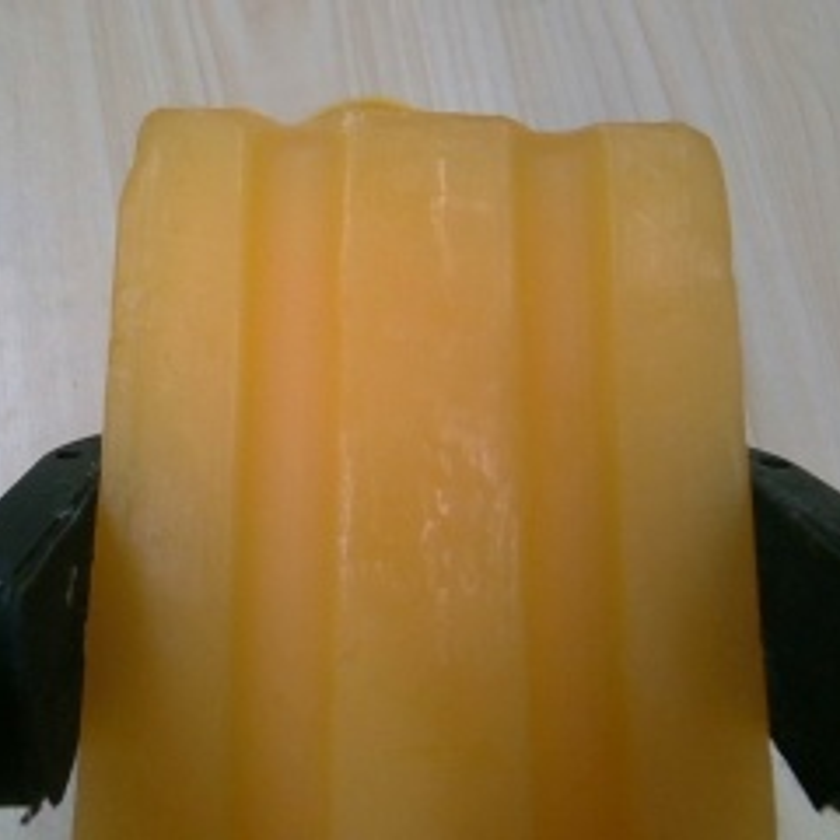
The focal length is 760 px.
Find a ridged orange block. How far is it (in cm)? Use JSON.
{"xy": [428, 642], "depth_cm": 7.3}
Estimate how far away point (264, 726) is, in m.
0.073
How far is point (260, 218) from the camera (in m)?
0.081
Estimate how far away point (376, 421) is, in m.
0.075
